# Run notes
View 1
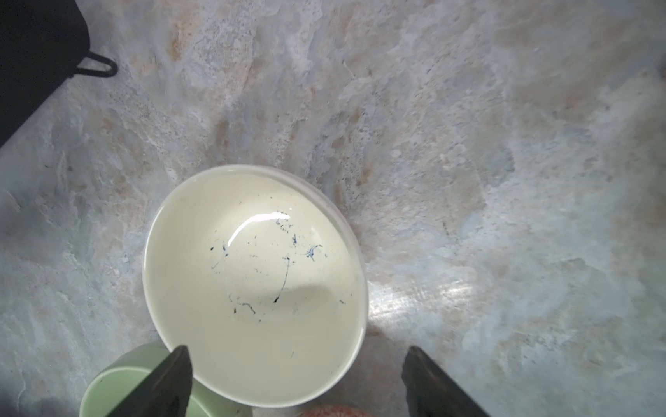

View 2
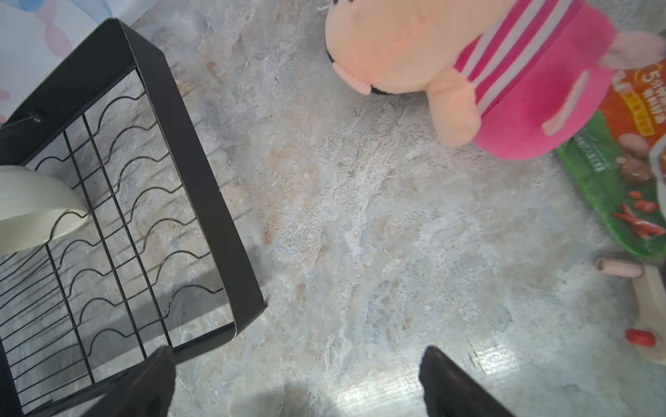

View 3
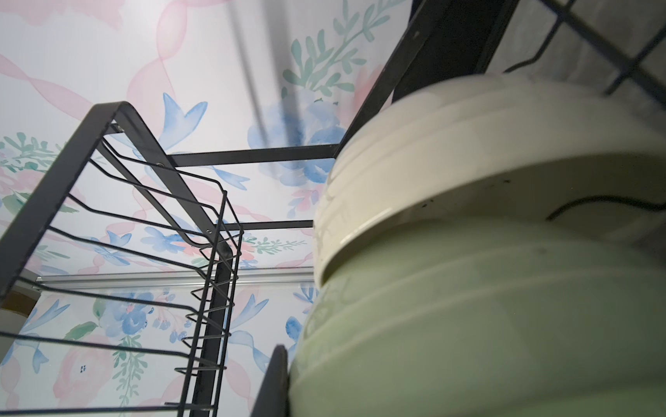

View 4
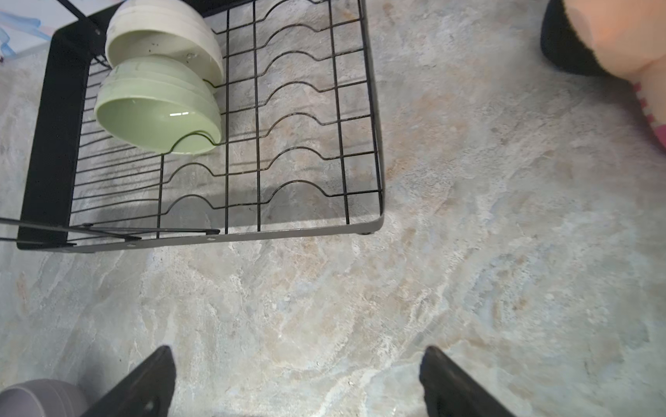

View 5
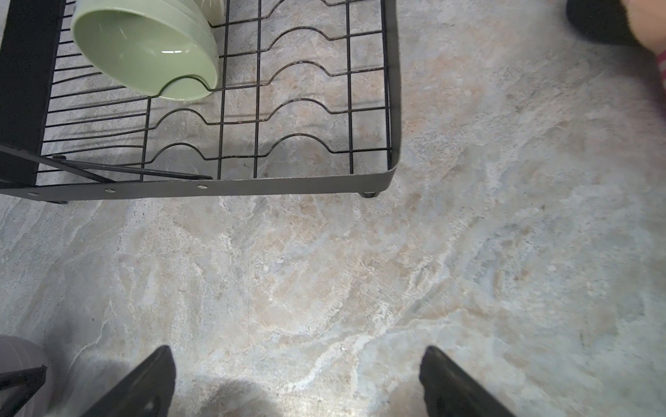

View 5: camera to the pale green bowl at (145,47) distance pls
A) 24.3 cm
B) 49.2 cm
A
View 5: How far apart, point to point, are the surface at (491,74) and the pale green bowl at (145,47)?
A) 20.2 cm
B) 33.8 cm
B
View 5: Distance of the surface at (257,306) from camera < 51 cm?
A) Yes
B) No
A
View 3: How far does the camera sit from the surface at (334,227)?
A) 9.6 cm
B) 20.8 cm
A
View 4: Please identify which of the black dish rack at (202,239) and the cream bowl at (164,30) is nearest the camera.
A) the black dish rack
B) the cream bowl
B
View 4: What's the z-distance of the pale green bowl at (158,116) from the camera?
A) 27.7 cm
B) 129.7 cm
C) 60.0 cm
A
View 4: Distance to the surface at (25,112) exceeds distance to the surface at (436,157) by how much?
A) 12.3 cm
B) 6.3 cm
A
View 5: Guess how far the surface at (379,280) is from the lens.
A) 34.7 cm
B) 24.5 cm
B
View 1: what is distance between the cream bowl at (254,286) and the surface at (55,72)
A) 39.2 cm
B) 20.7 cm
B
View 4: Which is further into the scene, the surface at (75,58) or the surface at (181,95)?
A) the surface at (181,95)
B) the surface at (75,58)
B
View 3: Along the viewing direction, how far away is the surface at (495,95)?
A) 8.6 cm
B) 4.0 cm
A
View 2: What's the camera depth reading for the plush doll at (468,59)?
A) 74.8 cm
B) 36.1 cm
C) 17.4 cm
C
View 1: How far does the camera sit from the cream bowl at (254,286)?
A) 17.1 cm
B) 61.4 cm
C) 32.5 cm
A
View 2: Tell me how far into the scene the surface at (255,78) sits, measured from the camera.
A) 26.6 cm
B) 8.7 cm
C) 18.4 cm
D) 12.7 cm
A
